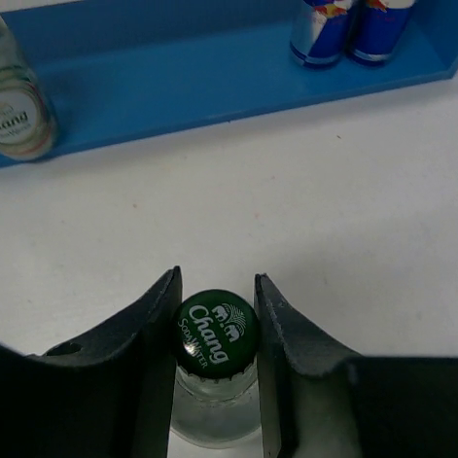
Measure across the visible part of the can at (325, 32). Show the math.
Physical span ≈ 5.1 cm
Opposite edges: (294, 23), (347, 38)
Span in the image = sqrt((347 - 294)^2 + (38 - 23)^2) = 55 px
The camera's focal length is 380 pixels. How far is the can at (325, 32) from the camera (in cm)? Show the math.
Distance from the camera = focal length * physical span / span in the image = 380 * 5.1 / 55 = 35.2 cm
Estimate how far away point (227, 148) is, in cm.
35.4
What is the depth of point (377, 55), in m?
0.367
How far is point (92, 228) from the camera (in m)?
0.318
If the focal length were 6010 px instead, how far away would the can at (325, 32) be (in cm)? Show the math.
Distance from the camera = focal length * physical span / span in the image = 6010 * 5.1 / 55 = 557.3 cm
